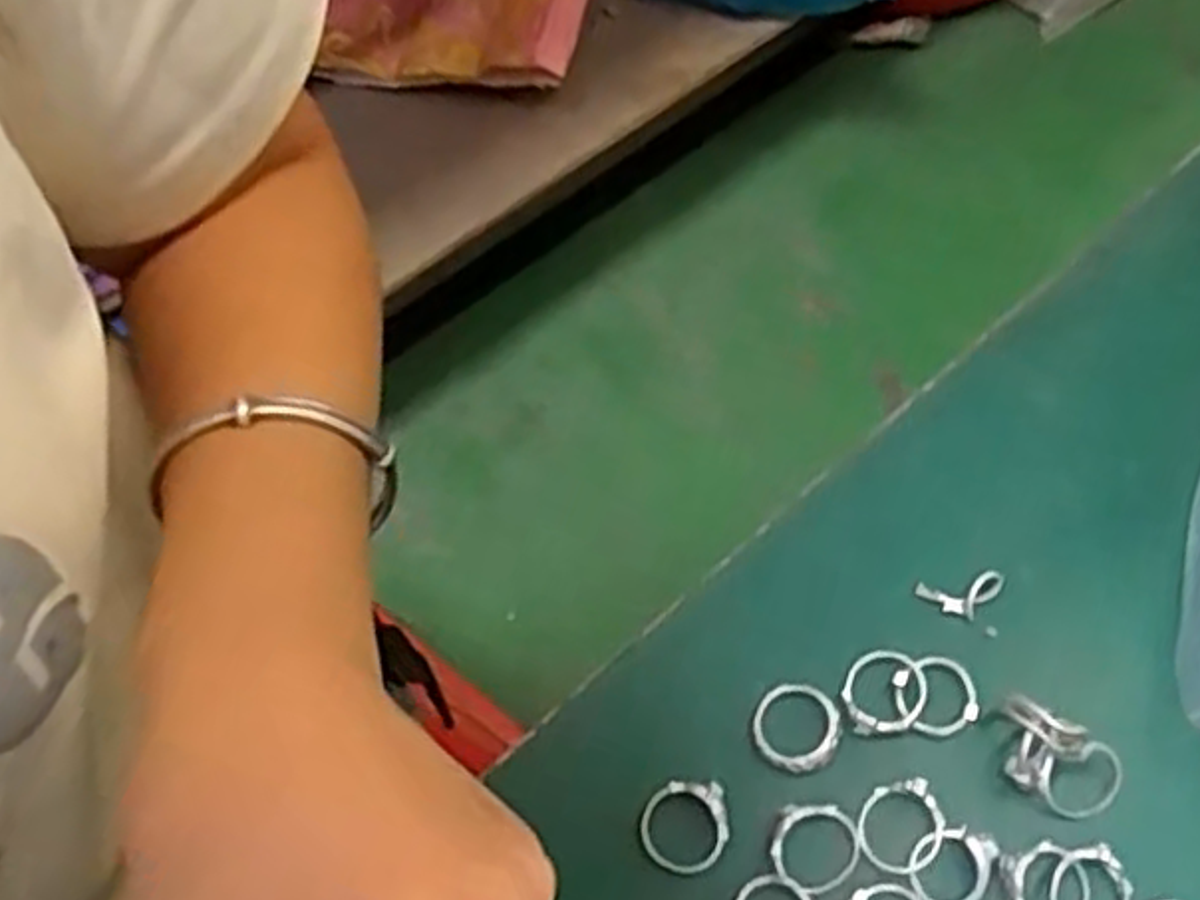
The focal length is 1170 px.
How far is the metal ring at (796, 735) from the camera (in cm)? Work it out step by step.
Endpoints: (749, 731), (843, 731)
Physical span: about 2.4 cm
Span in the image = 843 - 749 = 94 px
Distance from the camera = focal length * physical span / span in the image = 1170 * 2.4 / 94 = 29.9 cm
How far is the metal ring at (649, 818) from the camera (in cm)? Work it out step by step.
Endpoints: (683, 779), (683, 878)
Physical span: about 2.5 cm
Span in the image = 878 - 779 = 99 px
Distance from the camera = focal length * physical span / span in the image = 1170 * 2.5 / 99 = 29.5 cm
